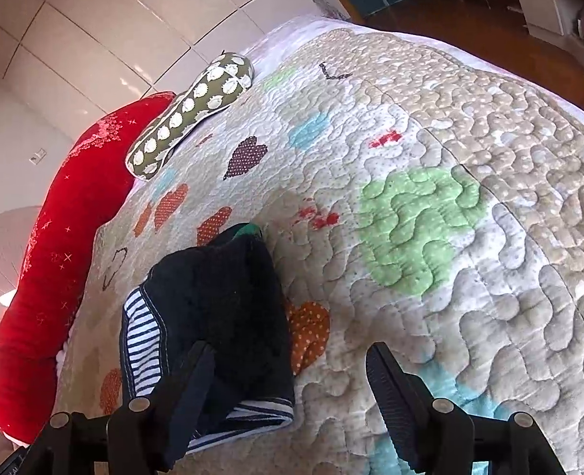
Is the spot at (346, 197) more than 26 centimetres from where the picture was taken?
No.

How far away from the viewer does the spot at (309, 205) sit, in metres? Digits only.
0.223

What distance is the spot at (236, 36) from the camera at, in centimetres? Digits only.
168.3

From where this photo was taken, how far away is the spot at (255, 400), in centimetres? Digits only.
13.5

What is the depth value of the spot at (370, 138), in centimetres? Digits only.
22.1

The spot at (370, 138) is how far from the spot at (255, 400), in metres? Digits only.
0.202

